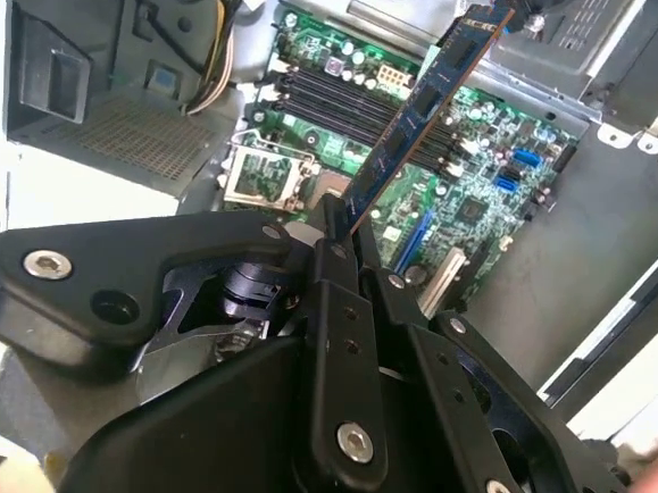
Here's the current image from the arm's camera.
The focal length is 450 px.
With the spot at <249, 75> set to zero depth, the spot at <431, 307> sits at 3 in.
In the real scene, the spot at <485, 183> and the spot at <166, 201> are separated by 10 in, point to point.
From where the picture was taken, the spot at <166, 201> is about 9 in away.
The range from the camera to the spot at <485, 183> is 14 in.
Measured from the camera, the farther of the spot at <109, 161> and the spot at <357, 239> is the spot at <109, 161>.
